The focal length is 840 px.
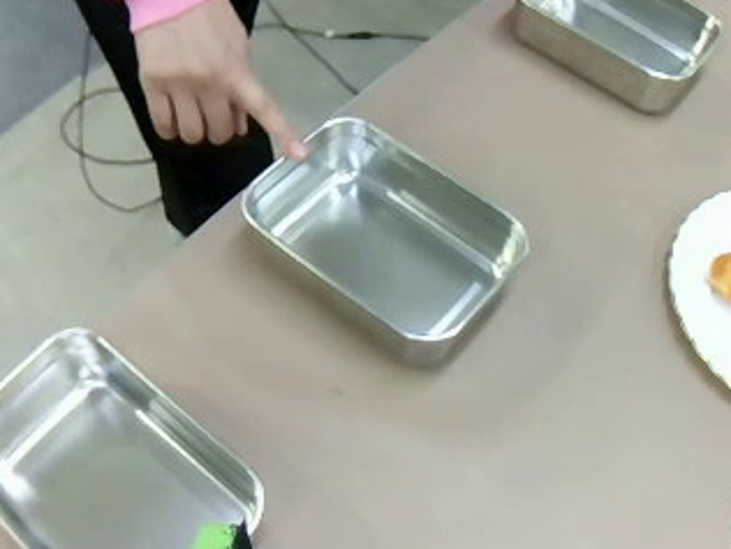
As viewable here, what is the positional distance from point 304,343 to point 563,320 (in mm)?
191

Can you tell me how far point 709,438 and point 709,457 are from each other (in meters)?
0.01

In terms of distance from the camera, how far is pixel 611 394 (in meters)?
0.57

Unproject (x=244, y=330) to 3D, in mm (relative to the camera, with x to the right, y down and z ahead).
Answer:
(-87, 39, 593)

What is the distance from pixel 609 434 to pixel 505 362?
90 millimetres

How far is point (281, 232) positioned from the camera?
62.3 cm

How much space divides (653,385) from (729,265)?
121 millimetres

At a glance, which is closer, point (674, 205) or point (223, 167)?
point (674, 205)

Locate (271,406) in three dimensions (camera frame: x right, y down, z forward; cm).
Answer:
(-6.4, 8.9, 56.1)

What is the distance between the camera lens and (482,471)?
21.29 inches

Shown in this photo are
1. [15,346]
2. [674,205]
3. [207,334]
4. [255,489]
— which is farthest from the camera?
[15,346]

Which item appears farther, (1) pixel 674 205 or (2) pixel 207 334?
(1) pixel 674 205

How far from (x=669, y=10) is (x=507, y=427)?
46.5cm

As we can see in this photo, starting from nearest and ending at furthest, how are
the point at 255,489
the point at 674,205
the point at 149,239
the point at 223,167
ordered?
the point at 255,489 → the point at 674,205 → the point at 223,167 → the point at 149,239

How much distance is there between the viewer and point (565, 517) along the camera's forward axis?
524mm

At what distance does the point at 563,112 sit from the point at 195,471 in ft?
1.46

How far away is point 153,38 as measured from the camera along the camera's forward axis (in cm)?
57.5

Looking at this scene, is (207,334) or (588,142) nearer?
(207,334)

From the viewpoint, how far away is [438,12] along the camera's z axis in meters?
2.15

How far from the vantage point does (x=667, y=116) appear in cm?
73.2

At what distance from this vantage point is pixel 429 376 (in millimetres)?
577

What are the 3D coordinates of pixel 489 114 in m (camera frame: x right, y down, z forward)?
(0.107, -0.141, 0.722)

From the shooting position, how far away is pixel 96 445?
538 mm
